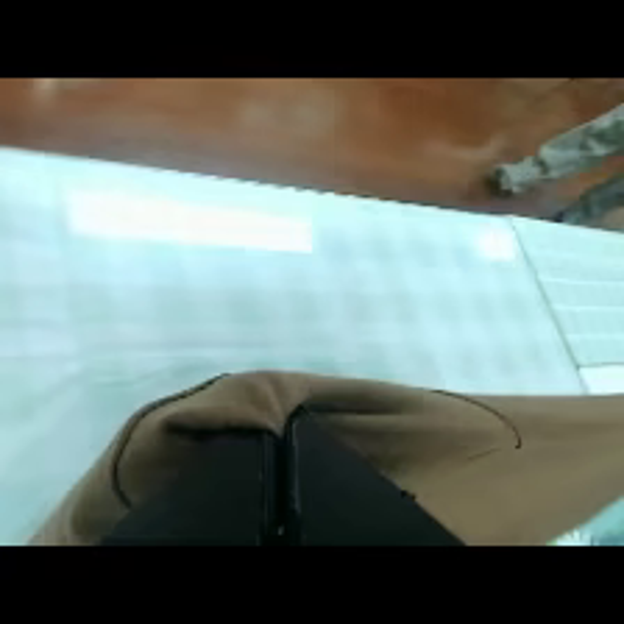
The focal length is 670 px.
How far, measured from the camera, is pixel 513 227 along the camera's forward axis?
1042mm

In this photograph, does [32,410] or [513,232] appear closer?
[32,410]

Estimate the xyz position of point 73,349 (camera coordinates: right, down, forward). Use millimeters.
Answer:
(-173, 21, 535)

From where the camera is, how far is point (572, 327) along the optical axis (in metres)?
0.99

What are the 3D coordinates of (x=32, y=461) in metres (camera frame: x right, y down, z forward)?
(-0.183, 0.098, 0.473)

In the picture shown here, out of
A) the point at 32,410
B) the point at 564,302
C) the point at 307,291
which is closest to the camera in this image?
the point at 32,410

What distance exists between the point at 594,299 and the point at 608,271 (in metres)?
0.11

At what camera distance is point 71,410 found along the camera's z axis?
0.51m

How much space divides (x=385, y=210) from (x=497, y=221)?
24.5 centimetres

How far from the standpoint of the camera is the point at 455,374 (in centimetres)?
79.1

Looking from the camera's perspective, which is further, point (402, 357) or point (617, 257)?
point (617, 257)

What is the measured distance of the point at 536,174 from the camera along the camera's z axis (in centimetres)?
292.7

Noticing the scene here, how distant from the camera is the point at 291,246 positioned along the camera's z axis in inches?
29.11

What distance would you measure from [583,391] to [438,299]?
26.8 cm

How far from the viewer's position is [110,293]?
581 mm

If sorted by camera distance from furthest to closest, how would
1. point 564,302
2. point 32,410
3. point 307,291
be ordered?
point 564,302
point 307,291
point 32,410

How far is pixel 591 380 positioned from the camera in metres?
0.95

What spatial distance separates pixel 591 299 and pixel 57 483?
34.98 inches

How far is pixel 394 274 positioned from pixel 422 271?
0.06 metres

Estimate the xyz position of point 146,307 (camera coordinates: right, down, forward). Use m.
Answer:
(-0.128, -0.013, 0.595)

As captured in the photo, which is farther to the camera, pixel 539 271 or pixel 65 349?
pixel 539 271

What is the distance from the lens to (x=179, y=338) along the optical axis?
0.60 metres

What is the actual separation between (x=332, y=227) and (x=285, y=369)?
222mm
